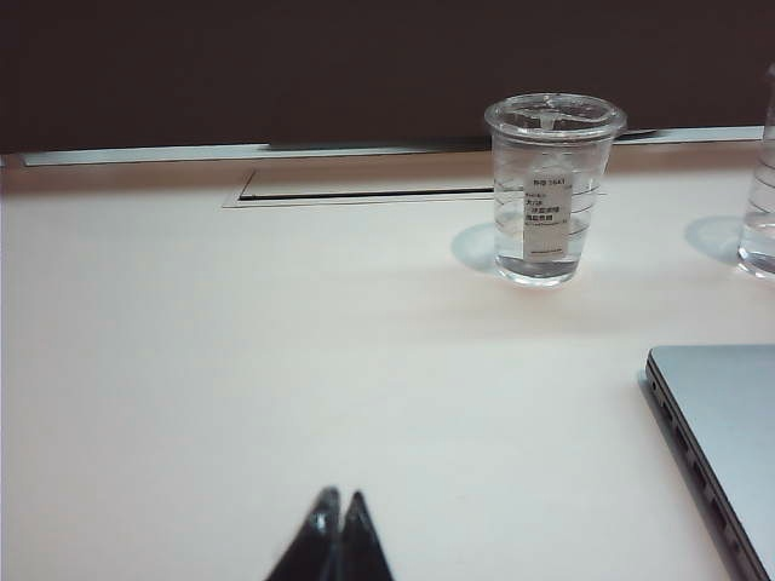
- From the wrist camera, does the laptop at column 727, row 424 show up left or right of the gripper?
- Right.
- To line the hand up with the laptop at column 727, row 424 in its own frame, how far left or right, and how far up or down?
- Right 172 millimeters; down 112 millimeters.
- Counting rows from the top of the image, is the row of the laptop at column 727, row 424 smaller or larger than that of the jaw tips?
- Smaller.
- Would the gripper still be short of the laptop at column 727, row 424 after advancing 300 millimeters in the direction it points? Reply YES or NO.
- NO.
